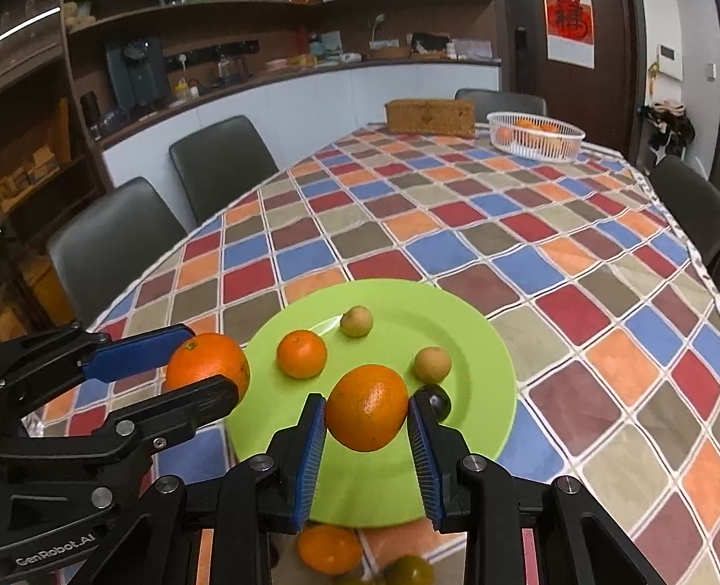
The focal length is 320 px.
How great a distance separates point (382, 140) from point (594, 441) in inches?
33.69

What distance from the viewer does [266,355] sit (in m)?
0.266

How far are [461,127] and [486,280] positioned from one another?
2.158 ft

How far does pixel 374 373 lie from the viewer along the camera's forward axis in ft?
0.395

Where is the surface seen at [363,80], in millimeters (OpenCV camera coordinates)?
(16, -1329, 1705)

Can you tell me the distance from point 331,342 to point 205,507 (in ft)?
0.730

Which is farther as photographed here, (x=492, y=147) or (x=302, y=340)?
(x=492, y=147)

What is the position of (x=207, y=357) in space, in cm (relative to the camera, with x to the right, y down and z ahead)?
(-6.6, 2.7, 12.6)

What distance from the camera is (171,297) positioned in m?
0.391

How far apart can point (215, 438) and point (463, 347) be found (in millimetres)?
216

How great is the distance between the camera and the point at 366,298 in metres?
0.303

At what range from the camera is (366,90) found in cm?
174.4

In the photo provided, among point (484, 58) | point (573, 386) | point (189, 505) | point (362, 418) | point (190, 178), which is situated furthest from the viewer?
point (484, 58)

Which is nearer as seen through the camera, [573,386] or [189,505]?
[189,505]

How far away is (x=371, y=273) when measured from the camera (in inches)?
14.17

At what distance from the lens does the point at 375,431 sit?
0.358 feet

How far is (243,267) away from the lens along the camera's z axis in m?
0.411

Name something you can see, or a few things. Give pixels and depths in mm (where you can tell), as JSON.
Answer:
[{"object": "mandarin", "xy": [302, 354], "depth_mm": 240}, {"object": "plate", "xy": [472, 332], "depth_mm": 253}, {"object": "brown box", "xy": [430, 111], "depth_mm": 789}, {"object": "white basket", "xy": [535, 134], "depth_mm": 594}, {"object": "dark fruit", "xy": [438, 400]}]
